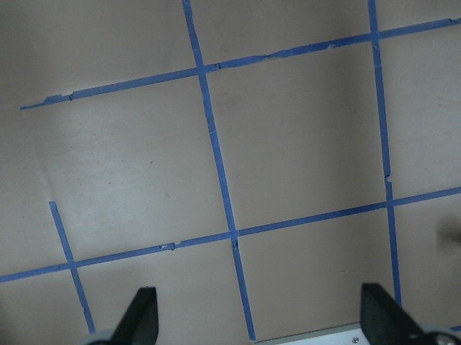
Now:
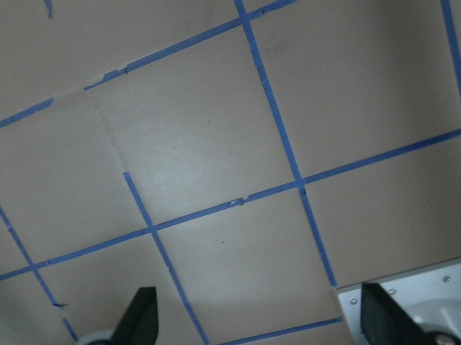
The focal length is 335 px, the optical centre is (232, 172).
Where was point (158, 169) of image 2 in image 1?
[89, 203]
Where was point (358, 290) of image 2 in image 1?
[275, 344]
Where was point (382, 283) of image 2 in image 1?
[298, 340]
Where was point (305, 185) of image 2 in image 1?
[237, 237]
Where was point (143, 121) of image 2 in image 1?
[81, 151]
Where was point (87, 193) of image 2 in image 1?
[3, 218]
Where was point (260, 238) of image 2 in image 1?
[186, 285]
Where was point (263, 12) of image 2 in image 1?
[219, 67]
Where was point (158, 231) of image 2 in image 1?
[78, 268]
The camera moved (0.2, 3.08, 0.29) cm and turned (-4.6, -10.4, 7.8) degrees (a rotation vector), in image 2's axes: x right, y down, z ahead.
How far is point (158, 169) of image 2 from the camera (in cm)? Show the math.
Match in image 1: (89, 203)
Lens distortion: small
With the camera's turn undone = (89, 203) rotated by (4.6, 10.4, -7.8) degrees = (160, 189)
Shift in y = 189 - 169 = 20 px
Pixels from centre = 189 - 172 = 17 px
Depth = (focal length * move down - pixels from centre * move ahead) / shift = (335 * 3.08 - 17 * 0.29) / 20 = (1031.8 - 4.93) / 20 = 1026.87 / 20 = 51.3 cm
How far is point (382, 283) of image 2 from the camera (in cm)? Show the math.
Match in image 1: (298, 340)
Lens distortion: small
With the camera's turn undone = (298, 340) rotated by (4.6, 10.4, -7.8) degrees = (382, 302)
Shift in y = 302 - 283 = 19 px
Pixels from centre = 302 - 172 = 130 px
Depth = (focal length * move down - pixels from centre * move ahead) / shift = (335 * 3.08 - 130 * 0.29) / 19 = (1031.8 - 37.7) / 19 = 994.1 / 19 = 52.3 cm
